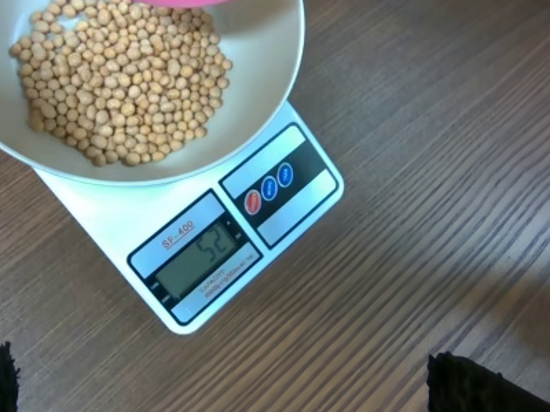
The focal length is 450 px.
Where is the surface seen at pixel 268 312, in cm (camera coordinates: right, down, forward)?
(-0.5, 7.1, 29.6)

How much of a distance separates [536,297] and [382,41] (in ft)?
0.763

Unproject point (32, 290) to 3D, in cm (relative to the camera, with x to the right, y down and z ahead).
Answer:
(-14.5, 5.0, 25.2)

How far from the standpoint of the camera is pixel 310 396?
29.7 centimetres

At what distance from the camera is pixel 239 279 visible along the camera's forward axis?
0.912 ft

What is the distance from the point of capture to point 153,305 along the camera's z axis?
257 millimetres

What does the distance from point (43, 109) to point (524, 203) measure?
1.169ft

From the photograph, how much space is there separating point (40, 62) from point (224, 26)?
0.345 feet

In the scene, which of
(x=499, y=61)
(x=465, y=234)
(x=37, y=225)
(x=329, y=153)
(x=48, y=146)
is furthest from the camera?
(x=499, y=61)

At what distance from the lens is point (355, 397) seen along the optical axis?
0.307 metres

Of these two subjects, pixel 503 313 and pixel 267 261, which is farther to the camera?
pixel 503 313

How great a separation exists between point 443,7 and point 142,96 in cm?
26.7

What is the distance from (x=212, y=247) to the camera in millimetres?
272

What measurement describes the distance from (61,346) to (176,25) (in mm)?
202

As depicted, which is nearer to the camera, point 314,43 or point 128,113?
point 128,113

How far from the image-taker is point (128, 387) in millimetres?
262

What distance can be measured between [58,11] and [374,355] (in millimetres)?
295

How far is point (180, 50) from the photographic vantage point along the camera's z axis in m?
0.257

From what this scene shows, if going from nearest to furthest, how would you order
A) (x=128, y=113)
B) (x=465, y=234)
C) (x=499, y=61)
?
(x=128, y=113), (x=465, y=234), (x=499, y=61)

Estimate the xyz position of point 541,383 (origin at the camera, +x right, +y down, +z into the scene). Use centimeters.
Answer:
(20.2, 13.7, 35.5)

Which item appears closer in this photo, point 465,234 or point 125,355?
point 125,355

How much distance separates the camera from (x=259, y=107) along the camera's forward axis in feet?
0.740

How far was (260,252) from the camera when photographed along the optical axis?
284 millimetres
